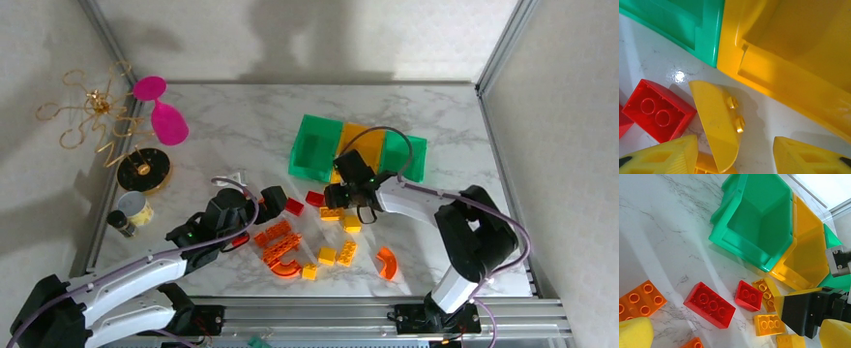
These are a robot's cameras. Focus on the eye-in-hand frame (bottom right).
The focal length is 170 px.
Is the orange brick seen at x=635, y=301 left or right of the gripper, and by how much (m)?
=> Estimate: 0.099m left.
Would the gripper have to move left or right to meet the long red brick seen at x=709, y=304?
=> That's left.
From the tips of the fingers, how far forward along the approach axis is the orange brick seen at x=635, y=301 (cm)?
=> Around 5.8cm forward.
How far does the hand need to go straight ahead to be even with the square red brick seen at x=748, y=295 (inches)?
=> 5.4in ahead.
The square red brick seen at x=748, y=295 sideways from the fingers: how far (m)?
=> Roughly 0.019m right for the square red brick seen at x=748, y=295.
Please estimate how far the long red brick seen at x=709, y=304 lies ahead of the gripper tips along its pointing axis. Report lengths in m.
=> It's 0.097m.
